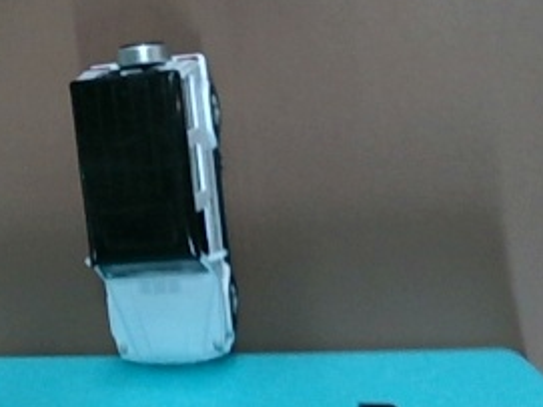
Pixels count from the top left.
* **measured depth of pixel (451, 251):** 265 millimeters
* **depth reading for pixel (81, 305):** 276 millimeters
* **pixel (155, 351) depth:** 254 millimeters
